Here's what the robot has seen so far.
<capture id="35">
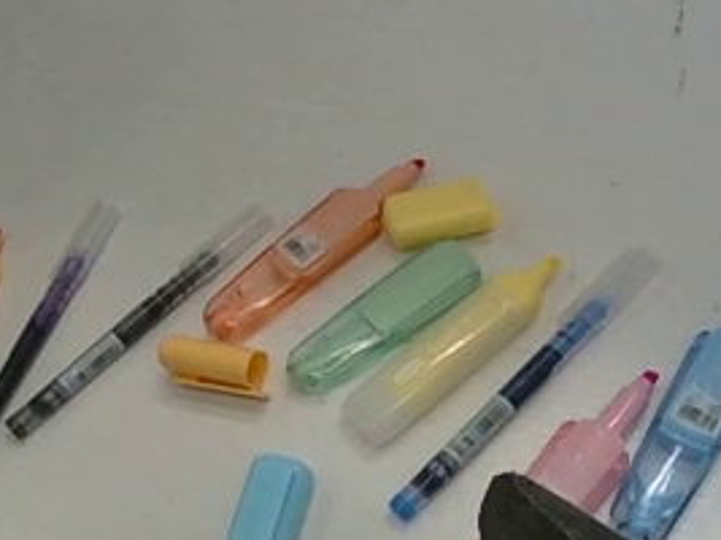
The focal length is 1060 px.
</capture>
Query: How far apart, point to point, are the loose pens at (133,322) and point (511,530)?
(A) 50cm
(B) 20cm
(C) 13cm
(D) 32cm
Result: D
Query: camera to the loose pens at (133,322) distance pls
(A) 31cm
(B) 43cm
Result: B
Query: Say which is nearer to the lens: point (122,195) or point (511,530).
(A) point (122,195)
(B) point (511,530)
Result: B
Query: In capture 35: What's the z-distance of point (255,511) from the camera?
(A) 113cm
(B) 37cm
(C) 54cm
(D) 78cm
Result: B
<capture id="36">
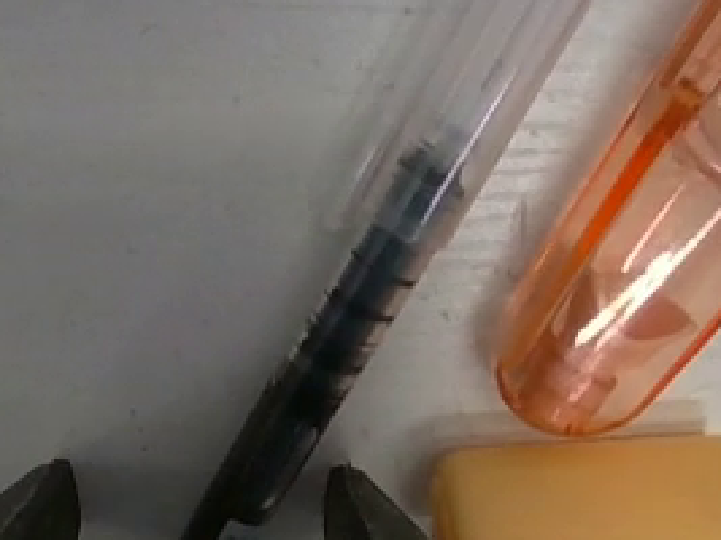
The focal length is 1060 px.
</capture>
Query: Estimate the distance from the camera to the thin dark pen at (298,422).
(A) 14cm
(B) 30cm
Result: A
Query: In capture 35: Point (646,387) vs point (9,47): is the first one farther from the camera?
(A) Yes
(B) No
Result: B
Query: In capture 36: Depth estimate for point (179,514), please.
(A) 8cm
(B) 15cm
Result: B
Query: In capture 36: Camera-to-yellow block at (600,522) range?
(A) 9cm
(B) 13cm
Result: B
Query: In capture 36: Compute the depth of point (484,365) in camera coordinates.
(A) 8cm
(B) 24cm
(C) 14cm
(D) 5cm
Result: C
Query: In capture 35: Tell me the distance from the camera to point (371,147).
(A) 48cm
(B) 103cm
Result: A
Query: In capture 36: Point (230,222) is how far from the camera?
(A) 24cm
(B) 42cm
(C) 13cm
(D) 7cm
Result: C
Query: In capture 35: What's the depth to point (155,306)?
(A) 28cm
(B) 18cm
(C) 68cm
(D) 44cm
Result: D
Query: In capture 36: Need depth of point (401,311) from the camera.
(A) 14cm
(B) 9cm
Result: A
